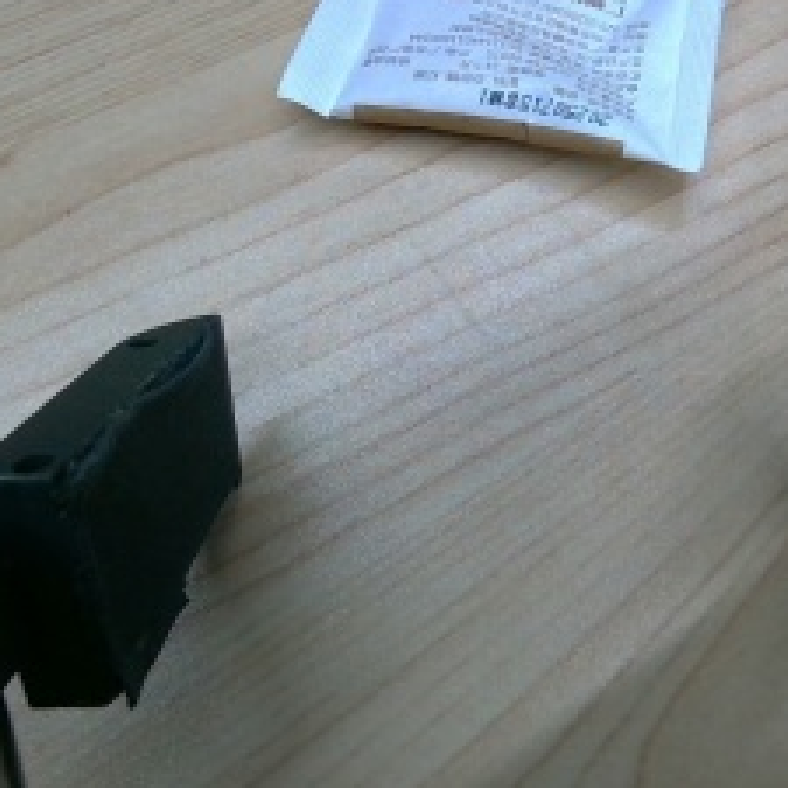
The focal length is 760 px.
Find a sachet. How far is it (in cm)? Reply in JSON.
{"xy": [523, 50], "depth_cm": 12.5}
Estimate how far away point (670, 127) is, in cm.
12.0
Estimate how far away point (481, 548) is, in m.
0.099
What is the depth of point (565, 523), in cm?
10.1
